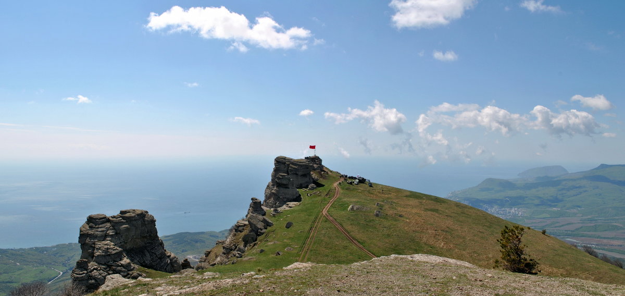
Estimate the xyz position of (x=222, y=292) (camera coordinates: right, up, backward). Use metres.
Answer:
(-8.42, -13.49, -25.92)

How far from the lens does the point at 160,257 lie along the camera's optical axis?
49.3 m

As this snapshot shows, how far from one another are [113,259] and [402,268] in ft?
133

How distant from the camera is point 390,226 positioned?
63.0m

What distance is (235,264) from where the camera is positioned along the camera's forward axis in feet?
143

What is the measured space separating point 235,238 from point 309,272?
3660cm

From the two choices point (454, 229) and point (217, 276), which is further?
point (454, 229)

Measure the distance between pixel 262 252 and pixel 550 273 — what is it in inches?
1927

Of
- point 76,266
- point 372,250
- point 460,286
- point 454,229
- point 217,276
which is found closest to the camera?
point 460,286

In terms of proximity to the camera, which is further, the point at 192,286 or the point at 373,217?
the point at 373,217

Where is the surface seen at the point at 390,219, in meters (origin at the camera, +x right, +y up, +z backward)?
(18.86, -17.23, -66.56)

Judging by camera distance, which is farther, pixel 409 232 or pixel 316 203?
pixel 316 203

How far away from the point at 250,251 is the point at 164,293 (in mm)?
24948

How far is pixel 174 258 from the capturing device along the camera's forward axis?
53.3 m

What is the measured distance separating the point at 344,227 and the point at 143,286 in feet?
130

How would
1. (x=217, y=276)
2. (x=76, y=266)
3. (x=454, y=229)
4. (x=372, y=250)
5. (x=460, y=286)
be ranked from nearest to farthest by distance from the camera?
(x=460, y=286) < (x=217, y=276) < (x=76, y=266) < (x=372, y=250) < (x=454, y=229)

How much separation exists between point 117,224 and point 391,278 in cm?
4260

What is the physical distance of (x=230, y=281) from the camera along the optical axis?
96.2ft

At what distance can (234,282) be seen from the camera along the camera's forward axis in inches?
1141

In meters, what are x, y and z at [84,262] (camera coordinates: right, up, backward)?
(-32.35, -16.31, -39.28)

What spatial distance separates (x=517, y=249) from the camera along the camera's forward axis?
4050 centimetres

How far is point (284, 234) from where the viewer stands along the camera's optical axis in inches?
2270

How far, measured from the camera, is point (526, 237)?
6425 centimetres
